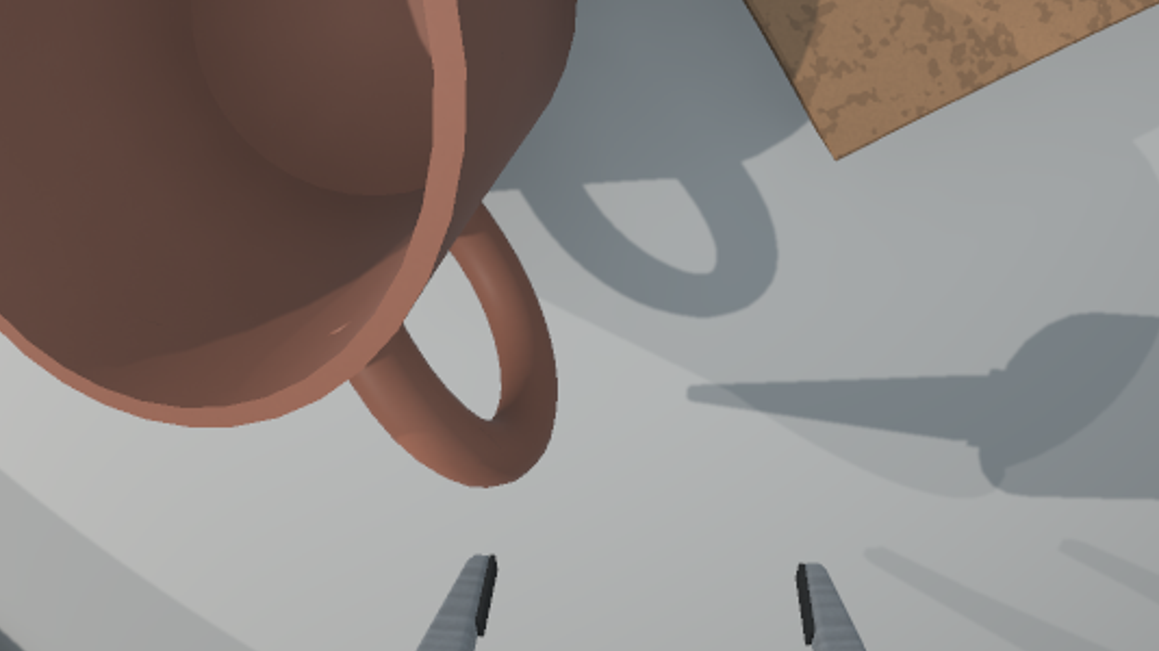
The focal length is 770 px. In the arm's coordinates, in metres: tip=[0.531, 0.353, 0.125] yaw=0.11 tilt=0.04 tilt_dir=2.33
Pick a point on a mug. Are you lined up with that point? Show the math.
Mug: pixel (237, 120)
Going straight down, the gripper lands at: (656, 394)
Error right in the image: about -0.088 m
Error up in the image: about 0.067 m
Image right, in the arm's axes = (cos(yaw), sin(yaw)) = (cos(0.11), sin(0.11)) = (0.994, 0.110)
Image up, in the arm's axes = (-sin(yaw), cos(yaw)) = (-0.110, 0.994)
Move = error right * image right + error up * image up = -0.088 * (0.994, 0.110) + 0.067 * (-0.110, 0.994) = (-0.095, 0.057) m
Target = tip + move = (0.531, 0.353) + (-0.095, 0.057) = (0.436, 0.410) m
Length of the move = sqrt((-0.095)^2 + 0.057^2) = 0.111 m
Lined up (within 0.02 m)? 0.111 >= 0.02, so no
